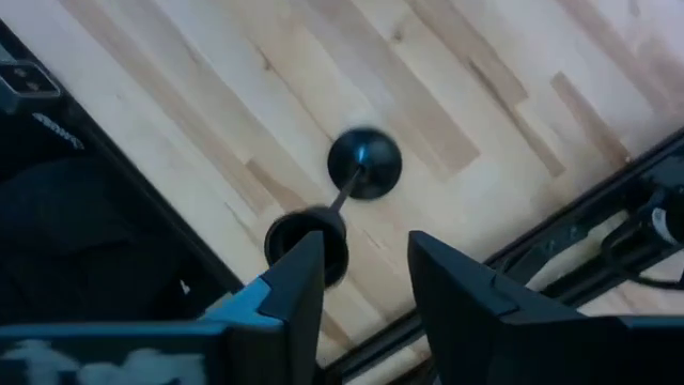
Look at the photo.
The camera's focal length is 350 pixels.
In 3D, how far are the fingertips from the black holder at (364, 156)? -> About 21.1 centimeters.
